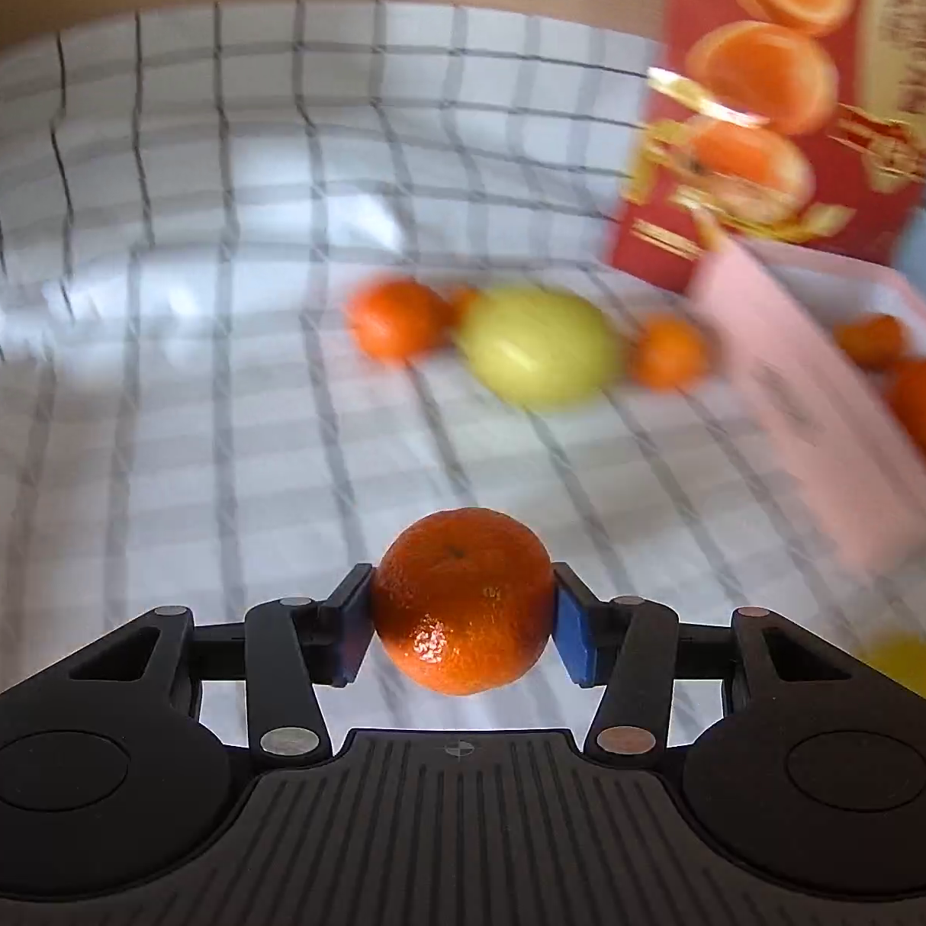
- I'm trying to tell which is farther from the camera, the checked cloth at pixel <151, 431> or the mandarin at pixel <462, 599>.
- The checked cloth, it's more distant.
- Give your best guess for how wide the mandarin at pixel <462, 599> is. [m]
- Somewhere near 0.042 m.
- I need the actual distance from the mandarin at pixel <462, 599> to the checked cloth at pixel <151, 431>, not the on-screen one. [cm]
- Close to 18.1 cm.
